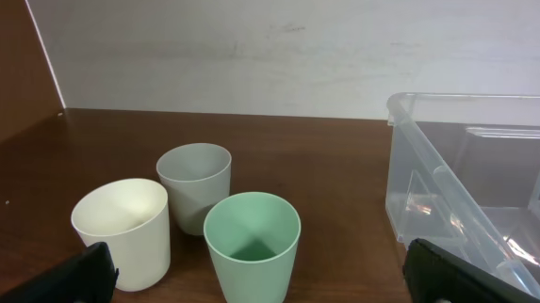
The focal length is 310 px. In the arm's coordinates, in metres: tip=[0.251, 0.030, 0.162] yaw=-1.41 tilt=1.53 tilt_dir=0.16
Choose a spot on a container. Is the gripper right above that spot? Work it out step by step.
Container: pixel (505, 195)
Where the gripper would land: below the image
Gap right in the image ≈ 0.283 m
Gap up in the image ≈ 0.219 m
Image right, in the arm's axes = (cos(yaw), sin(yaw)) = (cos(-1.41), sin(-1.41)) = (0.160, -0.987)
Image up, in the arm's axes = (-sin(yaw), cos(yaw)) = (0.987, 0.160)
Move = gap right × image right + gap up × image up = 0.283 × (0.160, -0.987) + 0.219 × (0.987, 0.160) = (0.261, -0.244) m
Goal = tip + move = (0.251, 0.030) + (0.261, -0.244) = (0.512, -0.214) m
Distance to move = √(0.261² + (-0.244)²) = 0.357 m
Lined up (within 0.02 m)? 0.357 ≥ 0.02, so no
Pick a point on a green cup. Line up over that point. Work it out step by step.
Green cup: pixel (253, 227)
Where the gripper would land: below the image
Gap right in the image ≈ -0.010 m
Gap up in the image ≈ 0.150 m
Image right, in the arm's axes = (cos(yaw), sin(yaw)) = (cos(-1.41), sin(-1.41)) = (0.160, -0.987)
Image up, in the arm's axes = (-sin(yaw), cos(yaw)) = (0.987, 0.160)
Move = gap right × image right + gap up × image up = -0.010 × (0.160, -0.987) + 0.150 × (0.987, 0.160) = (0.146, 0.034) m
Goal = tip + move = (0.251, 0.030) + (0.146, 0.034) = (0.397, 0.064) m
Distance to move = √(0.146² + 0.034²) = 0.150 m
Already lined up (within 0.02 m)? 0.150 ≥ 0.02, so no
